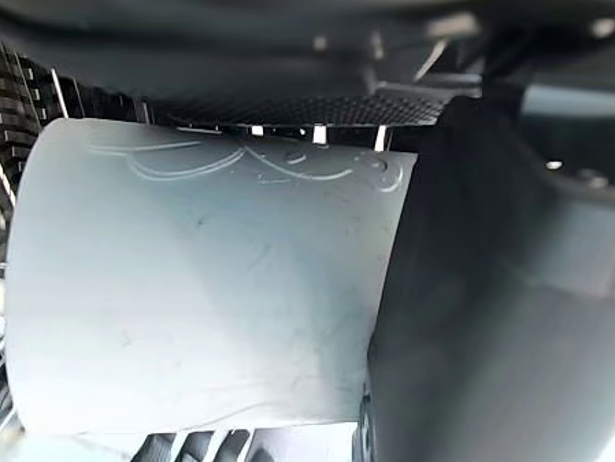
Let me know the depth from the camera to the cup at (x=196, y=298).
Seen from the camera, the cup at (x=196, y=298) lies at a depth of 0.075 m.

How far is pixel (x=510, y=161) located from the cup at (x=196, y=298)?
The distance from pixel (x=510, y=161) to the cup at (x=196, y=298) is 0.056 m.

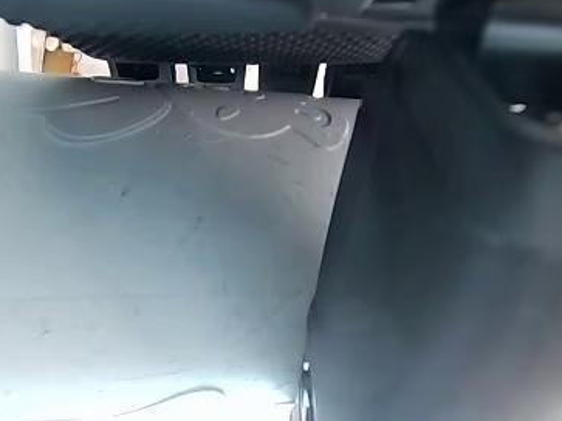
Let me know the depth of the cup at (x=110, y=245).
Seen from the camera, the cup at (x=110, y=245) lies at a depth of 0.073 m.

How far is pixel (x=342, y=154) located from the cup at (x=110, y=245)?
The distance from pixel (x=342, y=154) to the cup at (x=110, y=245) is 0.042 m.

